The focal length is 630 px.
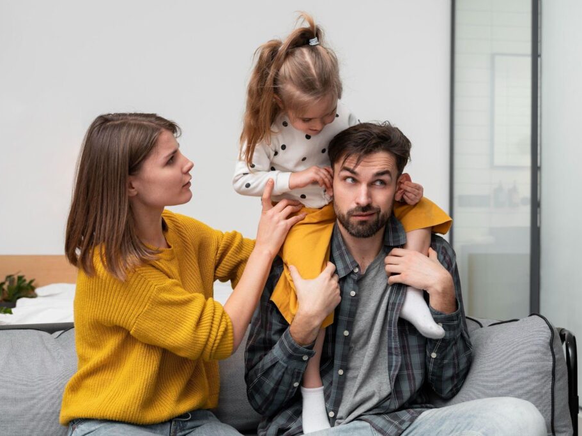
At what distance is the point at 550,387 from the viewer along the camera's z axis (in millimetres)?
1649

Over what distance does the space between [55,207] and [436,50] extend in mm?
2978

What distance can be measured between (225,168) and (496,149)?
1.81 m

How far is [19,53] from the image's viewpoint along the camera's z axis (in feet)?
14.2

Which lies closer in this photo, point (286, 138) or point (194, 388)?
point (194, 388)

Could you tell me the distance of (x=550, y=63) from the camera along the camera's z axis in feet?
10.9

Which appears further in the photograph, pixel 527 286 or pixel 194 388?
pixel 527 286

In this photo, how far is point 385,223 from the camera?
6.00 feet

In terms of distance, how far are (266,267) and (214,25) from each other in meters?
3.24

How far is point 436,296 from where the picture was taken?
5.47 ft

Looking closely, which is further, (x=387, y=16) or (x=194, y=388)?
(x=387, y=16)

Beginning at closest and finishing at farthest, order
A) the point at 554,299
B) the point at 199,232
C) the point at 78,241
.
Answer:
the point at 78,241, the point at 199,232, the point at 554,299

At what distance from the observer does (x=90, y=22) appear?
4375mm

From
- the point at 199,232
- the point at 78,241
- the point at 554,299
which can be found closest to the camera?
the point at 78,241

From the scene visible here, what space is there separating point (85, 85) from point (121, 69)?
0.27 metres

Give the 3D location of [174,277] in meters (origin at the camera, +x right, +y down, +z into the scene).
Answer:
(-0.29, 0.15, 1.60)

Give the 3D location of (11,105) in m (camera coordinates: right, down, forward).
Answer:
(-1.92, -0.78, 4.34)

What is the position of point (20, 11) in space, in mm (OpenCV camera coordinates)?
(-1856, -1419, 4325)

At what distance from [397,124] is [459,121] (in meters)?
0.45

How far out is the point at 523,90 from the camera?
3558 millimetres

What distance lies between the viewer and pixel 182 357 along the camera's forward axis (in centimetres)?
160

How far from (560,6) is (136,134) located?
2566 millimetres

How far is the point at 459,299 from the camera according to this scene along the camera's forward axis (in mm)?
1759
